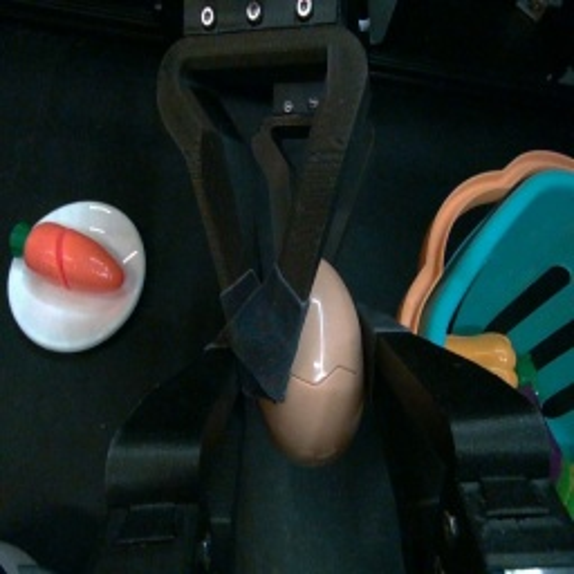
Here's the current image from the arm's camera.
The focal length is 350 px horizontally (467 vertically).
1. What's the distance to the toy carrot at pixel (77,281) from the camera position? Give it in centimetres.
around 27.8 centimetres
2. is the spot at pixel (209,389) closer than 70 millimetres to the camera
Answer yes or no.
no
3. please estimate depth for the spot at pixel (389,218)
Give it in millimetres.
around 375 millimetres
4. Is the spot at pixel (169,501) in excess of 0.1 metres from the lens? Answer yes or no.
no
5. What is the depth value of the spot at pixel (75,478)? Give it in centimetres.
around 24.9 centimetres
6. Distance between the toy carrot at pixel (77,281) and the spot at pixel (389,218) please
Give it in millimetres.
around 297 millimetres
